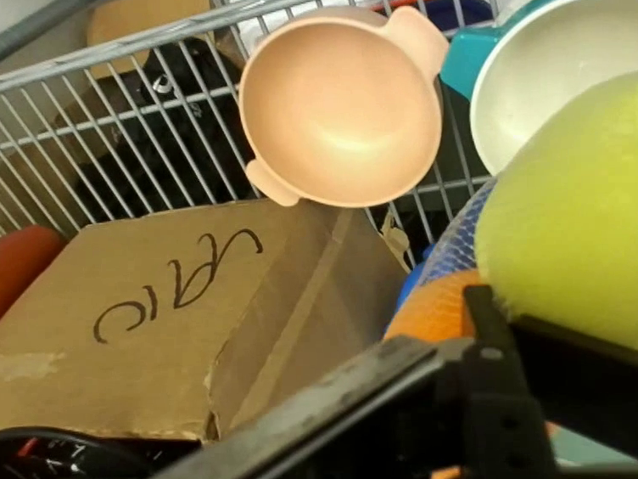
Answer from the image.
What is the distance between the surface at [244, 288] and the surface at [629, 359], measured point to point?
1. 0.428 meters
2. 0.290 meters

2. 0.290 meters

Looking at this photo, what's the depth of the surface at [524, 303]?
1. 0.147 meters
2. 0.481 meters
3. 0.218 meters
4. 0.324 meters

1. 0.147 meters

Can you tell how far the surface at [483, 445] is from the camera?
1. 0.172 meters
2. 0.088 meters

2. 0.088 meters

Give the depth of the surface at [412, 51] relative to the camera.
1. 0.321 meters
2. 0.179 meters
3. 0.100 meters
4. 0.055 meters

1. 0.321 meters

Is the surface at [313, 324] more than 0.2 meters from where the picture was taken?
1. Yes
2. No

1. Yes

